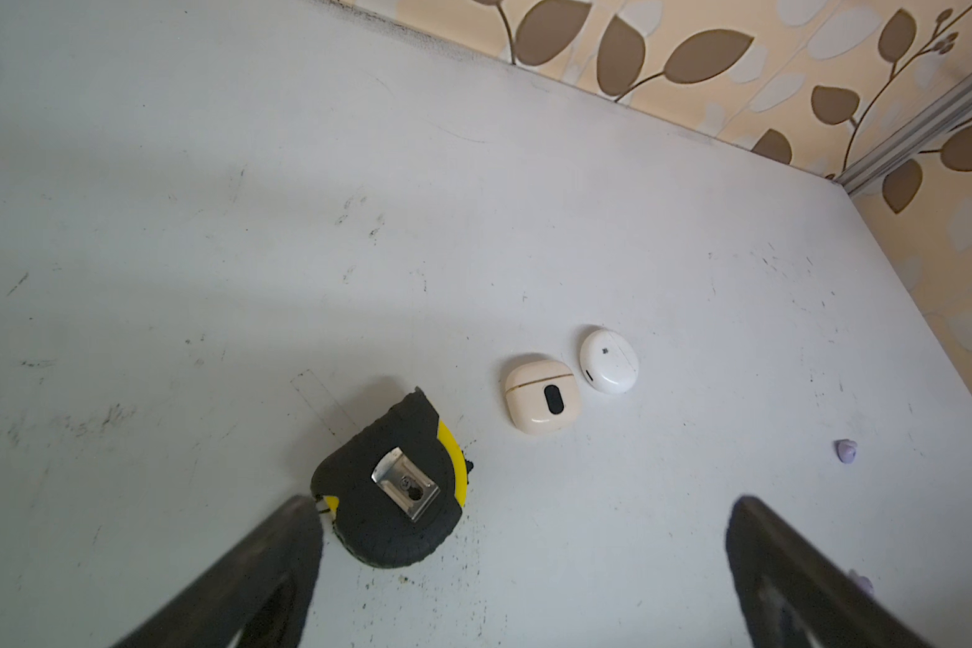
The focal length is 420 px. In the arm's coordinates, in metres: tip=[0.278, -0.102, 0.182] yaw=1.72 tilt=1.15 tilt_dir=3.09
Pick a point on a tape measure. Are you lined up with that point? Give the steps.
Tape measure: at (392, 483)
Spot straight below the gripper: (389, 579)
Offset right in the image ≈ -0.011 m
Offset up in the image ≈ 0.036 m
Image right, in the arm's axes = (cos(yaw), sin(yaw)) = (cos(1.72), sin(1.72)) = (-0.149, 0.989)
Image up, in the arm's axes = (-sin(yaw), cos(yaw)) = (-0.989, -0.149)
Move = offset right × image right + offset up × image up = -0.011 × (-0.149, 0.989) + 0.036 × (-0.989, -0.149) = (-0.034, -0.016) m
New position = tip + move = (0.278, -0.102) + (-0.034, -0.016) = (0.244, -0.118) m
Distance to move = √((-0.034)² + (-0.016)²) = 0.038 m
Lined up (within 0.02 m)? 0.038 ≥ 0.02, so no
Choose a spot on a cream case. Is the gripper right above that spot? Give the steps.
Cream case: at (541, 391)
Spot straight below the gripper: (389, 579)
Offset right in the image ≈ 0.079 m
Offset up in the image ≈ 0.099 m
Image right, in the arm's axes = (cos(yaw), sin(yaw)) = (cos(1.72), sin(1.72)) = (-0.149, 0.989)
Image up, in the arm's axes = (-sin(yaw), cos(yaw)) = (-0.989, -0.149)
Move = offset right × image right + offset up × image up = 0.079 × (-0.149, 0.989) + 0.099 × (-0.989, -0.149) = (-0.110, 0.063) m
New position = tip + move = (0.278, -0.102) + (-0.110, 0.063) = (0.168, -0.039) m
Distance to move = √((-0.110)² + 0.063²) = 0.127 m
Lined up (within 0.02 m)? 0.127 ≥ 0.02, so no
